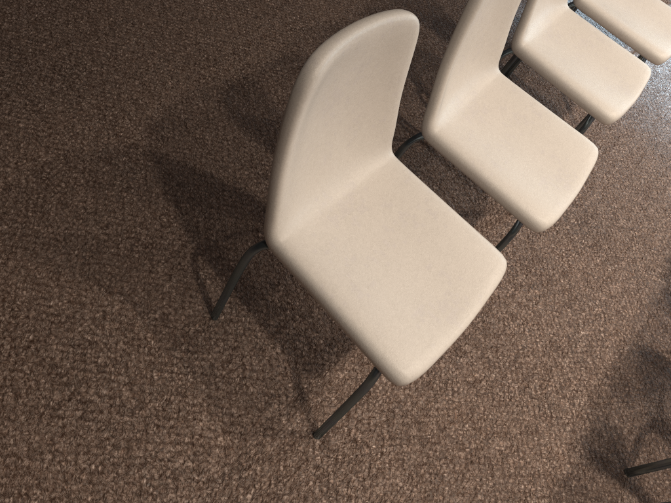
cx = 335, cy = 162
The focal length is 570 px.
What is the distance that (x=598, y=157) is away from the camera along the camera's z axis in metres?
2.51

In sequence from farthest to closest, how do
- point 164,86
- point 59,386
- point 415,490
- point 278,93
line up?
point 278,93 > point 164,86 > point 415,490 > point 59,386

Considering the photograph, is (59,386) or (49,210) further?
(49,210)

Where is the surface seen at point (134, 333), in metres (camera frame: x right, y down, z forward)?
(-0.52, 0.44, 1.49)

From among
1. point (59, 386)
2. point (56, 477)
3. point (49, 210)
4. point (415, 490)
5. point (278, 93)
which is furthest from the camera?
point (278, 93)

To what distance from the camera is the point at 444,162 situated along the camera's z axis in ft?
7.22

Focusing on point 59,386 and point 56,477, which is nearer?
point 56,477

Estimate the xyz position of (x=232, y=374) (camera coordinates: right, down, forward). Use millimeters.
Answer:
(-269, 555, 1506)

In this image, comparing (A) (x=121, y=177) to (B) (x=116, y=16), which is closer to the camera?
(A) (x=121, y=177)

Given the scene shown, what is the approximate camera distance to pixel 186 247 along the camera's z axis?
1.68 m

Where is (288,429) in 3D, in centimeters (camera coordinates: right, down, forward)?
(-12, 68, 147)

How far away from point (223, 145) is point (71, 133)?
1.53 feet

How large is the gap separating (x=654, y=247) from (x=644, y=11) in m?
1.00

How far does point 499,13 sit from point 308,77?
2.91 feet

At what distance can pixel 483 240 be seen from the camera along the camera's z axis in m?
1.41

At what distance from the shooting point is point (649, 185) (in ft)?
8.20

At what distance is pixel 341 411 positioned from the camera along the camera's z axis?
1.31m

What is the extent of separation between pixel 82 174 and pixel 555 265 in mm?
1618

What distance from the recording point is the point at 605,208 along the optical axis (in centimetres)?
232

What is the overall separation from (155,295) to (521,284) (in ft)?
3.93

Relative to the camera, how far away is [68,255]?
156 cm

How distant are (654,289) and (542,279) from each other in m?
0.49

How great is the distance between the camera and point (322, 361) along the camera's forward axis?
1597mm
